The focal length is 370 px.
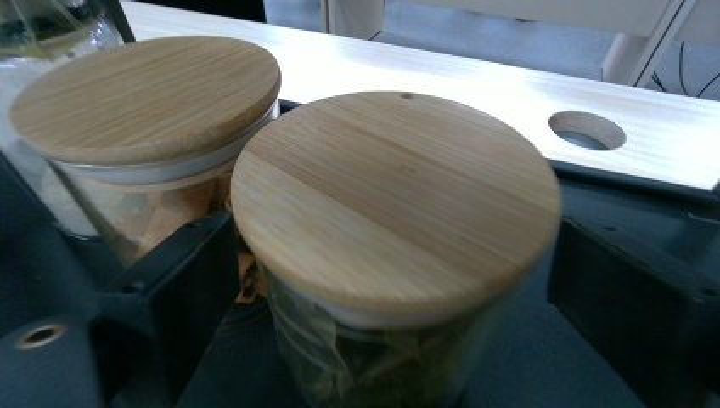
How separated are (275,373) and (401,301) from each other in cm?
10.4

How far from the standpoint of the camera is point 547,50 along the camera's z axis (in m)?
1.83

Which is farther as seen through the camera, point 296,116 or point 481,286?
point 296,116

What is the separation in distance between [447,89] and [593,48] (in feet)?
6.52

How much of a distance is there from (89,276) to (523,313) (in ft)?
0.73

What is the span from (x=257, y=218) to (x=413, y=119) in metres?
0.07

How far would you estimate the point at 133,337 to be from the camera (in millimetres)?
59

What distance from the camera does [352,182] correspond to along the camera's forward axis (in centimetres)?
10.4

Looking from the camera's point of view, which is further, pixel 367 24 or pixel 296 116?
pixel 367 24

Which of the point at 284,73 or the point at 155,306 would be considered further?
the point at 284,73

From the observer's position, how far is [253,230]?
0.08 metres

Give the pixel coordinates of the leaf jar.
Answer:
(394, 255)

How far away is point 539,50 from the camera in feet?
6.01

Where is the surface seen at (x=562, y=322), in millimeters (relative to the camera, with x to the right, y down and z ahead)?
(98, 57, 177)

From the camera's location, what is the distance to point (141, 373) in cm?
6.2

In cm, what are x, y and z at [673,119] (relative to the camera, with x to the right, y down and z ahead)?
(26.9, -7.2, 31.5)

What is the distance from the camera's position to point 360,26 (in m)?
1.87

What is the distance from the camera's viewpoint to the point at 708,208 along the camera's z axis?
229mm
